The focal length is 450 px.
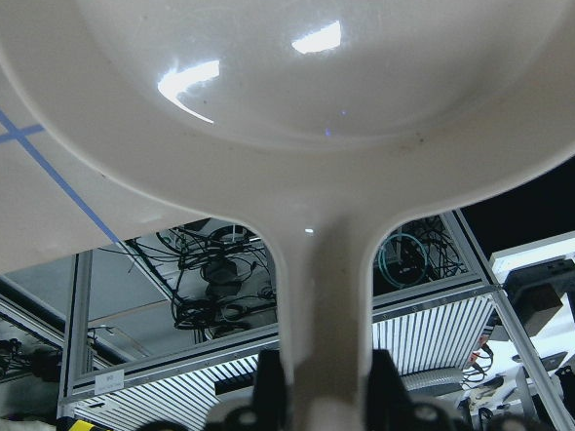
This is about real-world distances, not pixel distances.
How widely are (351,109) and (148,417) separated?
4.718 ft

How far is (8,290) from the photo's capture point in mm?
2014

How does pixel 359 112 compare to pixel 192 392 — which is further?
pixel 192 392

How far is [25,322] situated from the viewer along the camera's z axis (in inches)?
82.37

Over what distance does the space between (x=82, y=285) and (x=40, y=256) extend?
2.531 ft

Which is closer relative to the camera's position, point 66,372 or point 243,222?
point 243,222

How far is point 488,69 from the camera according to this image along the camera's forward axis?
172mm

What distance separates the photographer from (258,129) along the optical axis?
0.618 feet

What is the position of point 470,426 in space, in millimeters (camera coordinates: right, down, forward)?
(47, 54, 115)

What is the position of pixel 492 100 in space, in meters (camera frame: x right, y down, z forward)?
(0.078, -0.043, 0.171)

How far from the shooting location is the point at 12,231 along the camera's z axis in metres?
0.613

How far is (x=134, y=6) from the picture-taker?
170 millimetres

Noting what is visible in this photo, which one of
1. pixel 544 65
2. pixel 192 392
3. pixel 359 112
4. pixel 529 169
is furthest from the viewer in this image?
pixel 192 392

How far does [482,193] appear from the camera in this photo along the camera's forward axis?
5.48 inches

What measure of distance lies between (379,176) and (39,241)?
61.3 centimetres

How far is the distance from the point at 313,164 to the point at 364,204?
0.033 m

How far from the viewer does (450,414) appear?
113 millimetres

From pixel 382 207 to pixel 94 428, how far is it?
1.389 m

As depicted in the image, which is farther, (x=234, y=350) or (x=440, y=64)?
(x=234, y=350)

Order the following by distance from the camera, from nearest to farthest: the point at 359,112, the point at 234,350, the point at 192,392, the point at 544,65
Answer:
the point at 544,65, the point at 359,112, the point at 234,350, the point at 192,392

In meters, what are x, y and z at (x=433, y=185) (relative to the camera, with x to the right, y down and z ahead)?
(0.049, -0.010, 0.151)

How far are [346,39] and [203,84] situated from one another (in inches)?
2.38

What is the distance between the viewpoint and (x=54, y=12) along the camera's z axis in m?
0.154
